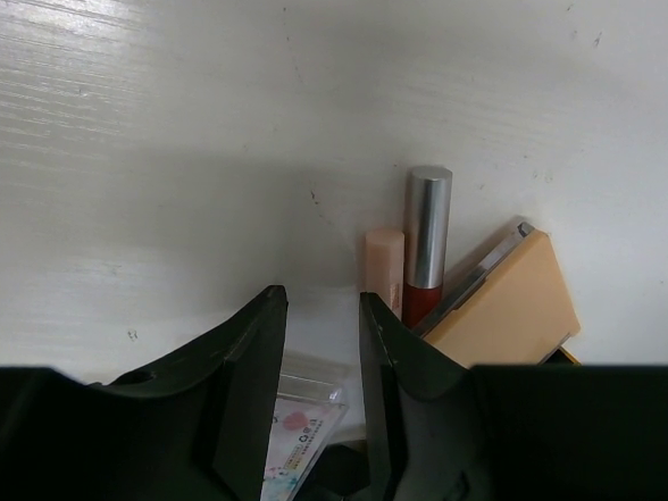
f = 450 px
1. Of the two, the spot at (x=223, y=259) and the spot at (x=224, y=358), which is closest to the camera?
spot at (x=224, y=358)
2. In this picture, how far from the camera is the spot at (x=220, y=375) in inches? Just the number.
3.1
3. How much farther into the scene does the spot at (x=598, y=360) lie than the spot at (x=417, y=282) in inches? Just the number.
2.8
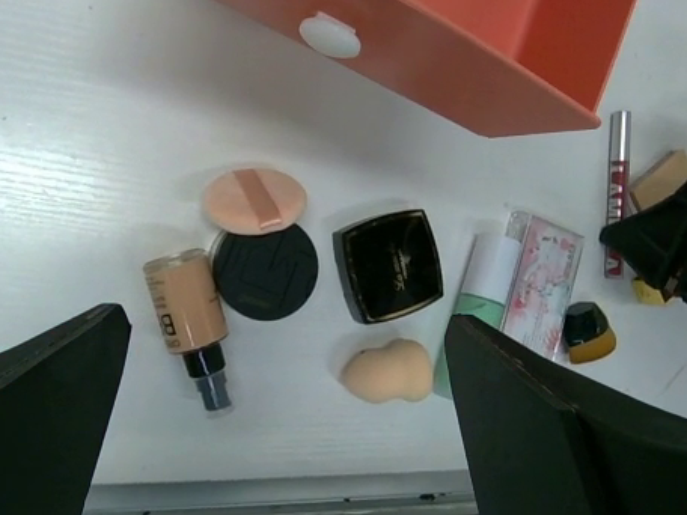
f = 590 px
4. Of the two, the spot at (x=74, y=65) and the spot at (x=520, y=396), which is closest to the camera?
spot at (x=520, y=396)
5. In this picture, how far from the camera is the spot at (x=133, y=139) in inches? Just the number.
13.1
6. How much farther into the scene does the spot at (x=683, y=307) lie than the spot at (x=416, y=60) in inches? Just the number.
12.6
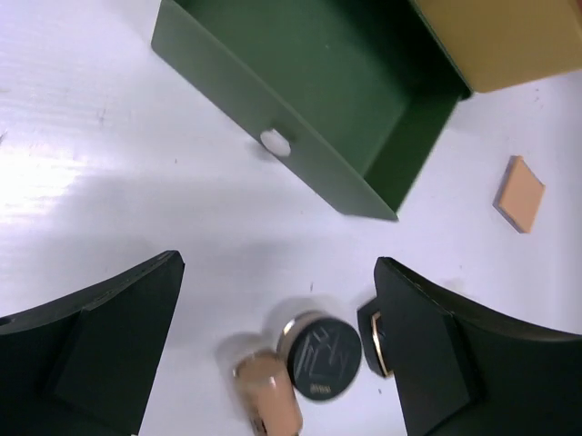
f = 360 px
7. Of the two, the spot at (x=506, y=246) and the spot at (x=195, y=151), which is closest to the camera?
spot at (x=195, y=151)
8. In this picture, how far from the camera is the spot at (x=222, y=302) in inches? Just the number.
9.7
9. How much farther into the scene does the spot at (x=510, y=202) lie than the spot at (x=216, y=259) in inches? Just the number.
6.1
